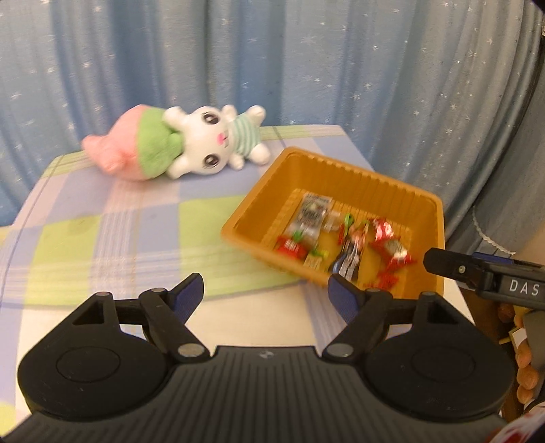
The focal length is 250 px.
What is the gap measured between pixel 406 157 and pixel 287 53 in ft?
1.72

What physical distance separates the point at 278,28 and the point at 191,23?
0.21 m

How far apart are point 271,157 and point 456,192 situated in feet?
3.41

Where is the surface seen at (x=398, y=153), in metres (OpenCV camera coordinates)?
(0.458, -0.218, 0.781)

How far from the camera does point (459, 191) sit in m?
0.99

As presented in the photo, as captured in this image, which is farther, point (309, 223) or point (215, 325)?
point (309, 223)

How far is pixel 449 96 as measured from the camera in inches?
28.20

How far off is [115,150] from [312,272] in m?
0.35

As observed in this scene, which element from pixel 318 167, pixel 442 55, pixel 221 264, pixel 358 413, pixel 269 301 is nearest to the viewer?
pixel 358 413

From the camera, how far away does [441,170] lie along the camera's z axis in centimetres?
97.7

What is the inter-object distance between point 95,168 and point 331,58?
61.6 cm

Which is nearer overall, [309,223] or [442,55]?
[309,223]

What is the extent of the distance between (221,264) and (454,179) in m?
1.16

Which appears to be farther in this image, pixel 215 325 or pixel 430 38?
pixel 430 38

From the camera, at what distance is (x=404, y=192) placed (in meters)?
0.35

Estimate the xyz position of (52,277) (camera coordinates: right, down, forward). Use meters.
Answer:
(-0.344, 0.098, 0.294)

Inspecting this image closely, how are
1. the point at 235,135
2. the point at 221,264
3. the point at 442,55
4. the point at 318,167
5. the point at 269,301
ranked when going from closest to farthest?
1. the point at 269,301
2. the point at 221,264
3. the point at 318,167
4. the point at 235,135
5. the point at 442,55

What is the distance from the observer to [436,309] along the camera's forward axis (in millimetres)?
75

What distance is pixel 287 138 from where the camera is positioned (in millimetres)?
561

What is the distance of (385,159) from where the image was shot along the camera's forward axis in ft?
2.75

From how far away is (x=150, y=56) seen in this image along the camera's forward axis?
0.52 m

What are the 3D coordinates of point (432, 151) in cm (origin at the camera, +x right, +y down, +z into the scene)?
(74.6, -29.0, 94.1)

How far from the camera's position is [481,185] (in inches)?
34.84
